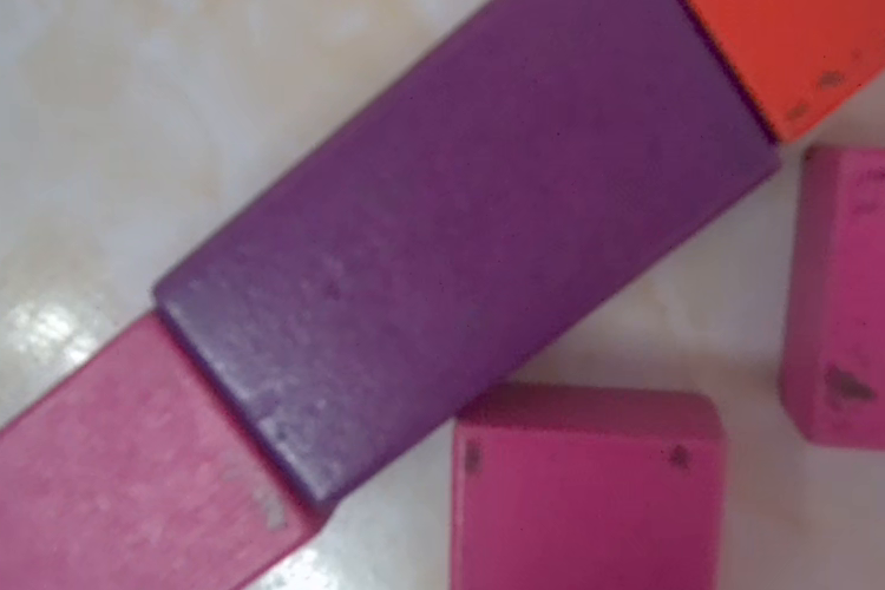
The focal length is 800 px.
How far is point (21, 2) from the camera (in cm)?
9.1
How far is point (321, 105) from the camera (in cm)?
9.2
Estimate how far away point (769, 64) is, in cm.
7.5
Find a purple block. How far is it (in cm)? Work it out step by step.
Pixel: (563, 138)
Endpoints: (225, 394), (700, 31)
Size in pixels = sqrt((700 - 225)**2 + (394 - 31)**2) = 598 px
Real size ~ 5.9 cm
Depth = focal length * real size / size in pixels = 800 * 5.9 / 598 = 7.9 cm
